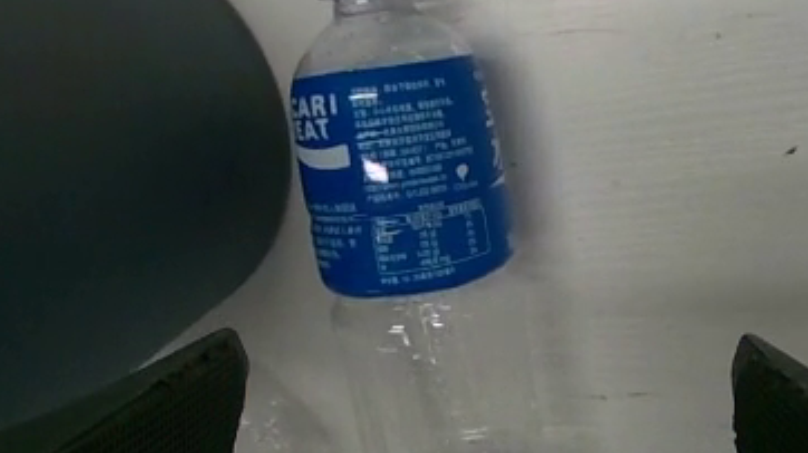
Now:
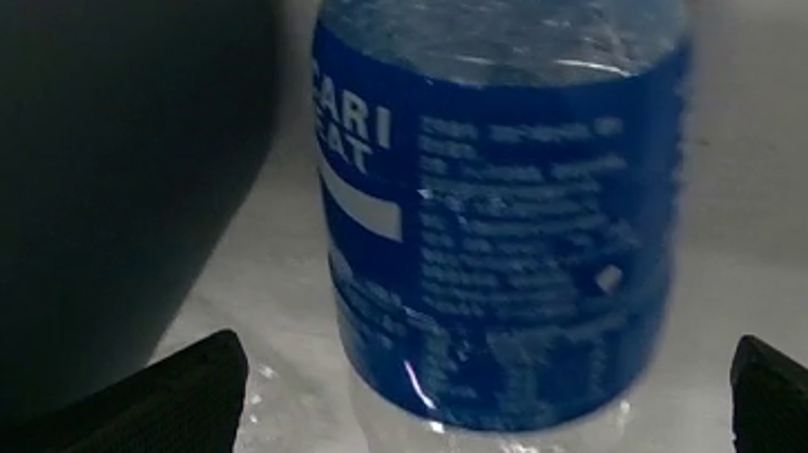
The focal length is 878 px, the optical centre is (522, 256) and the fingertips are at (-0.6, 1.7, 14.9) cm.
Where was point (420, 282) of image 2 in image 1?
[364, 187]
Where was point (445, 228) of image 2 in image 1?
[371, 148]
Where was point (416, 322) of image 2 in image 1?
[366, 219]
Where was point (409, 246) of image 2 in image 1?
[355, 166]
